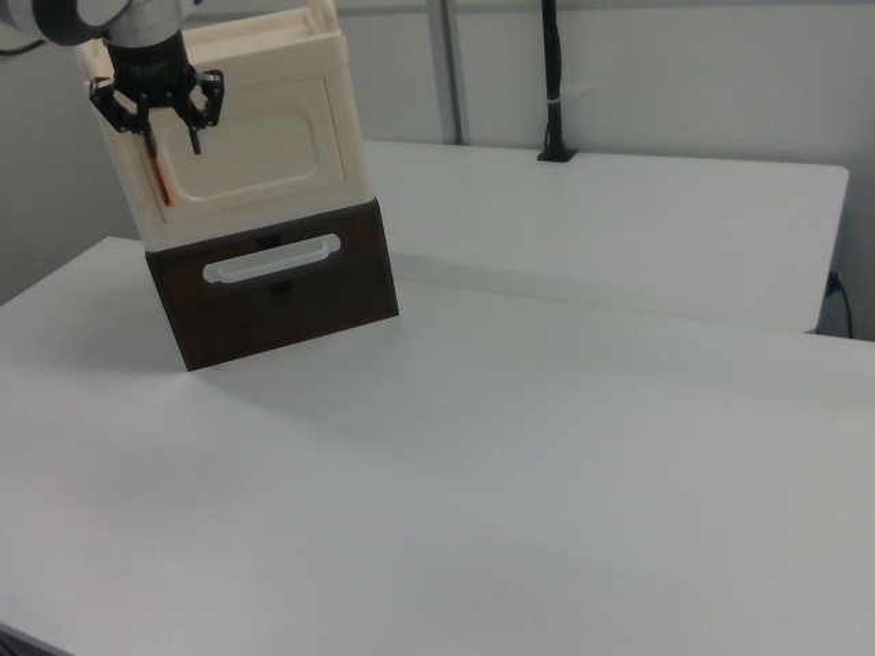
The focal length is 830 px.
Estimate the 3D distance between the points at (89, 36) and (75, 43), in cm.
1.3
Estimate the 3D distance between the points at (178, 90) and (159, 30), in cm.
10.1
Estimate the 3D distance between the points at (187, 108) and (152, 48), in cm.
9.9
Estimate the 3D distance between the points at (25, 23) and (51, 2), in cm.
3.6
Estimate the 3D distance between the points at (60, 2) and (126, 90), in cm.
22.1
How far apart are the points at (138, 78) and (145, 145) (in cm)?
12.7
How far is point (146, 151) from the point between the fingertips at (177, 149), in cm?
3.4
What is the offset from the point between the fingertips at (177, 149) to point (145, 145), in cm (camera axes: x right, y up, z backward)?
-2.9, 0.0, 2.3
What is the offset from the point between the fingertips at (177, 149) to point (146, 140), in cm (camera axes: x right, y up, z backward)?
-2.3, 0.3, 3.5
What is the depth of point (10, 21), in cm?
68.0
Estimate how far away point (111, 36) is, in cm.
78.7
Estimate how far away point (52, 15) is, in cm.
66.1
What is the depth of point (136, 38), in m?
0.786
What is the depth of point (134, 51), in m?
0.811
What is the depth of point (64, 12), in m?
0.663
